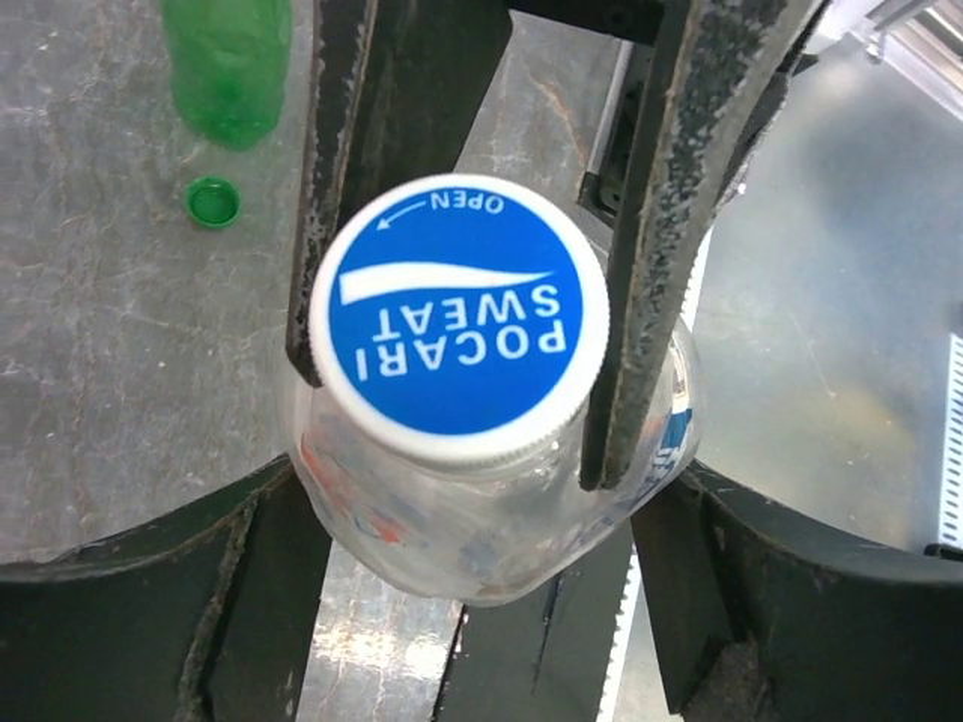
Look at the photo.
From the image, the width of the blue-and-white cap at [459, 319] is estimated at one inch.
The distance between the lens and the green cap at [212, 202] is fourteen inches.
Measured from the camera, the green bottle is eleven inches away.
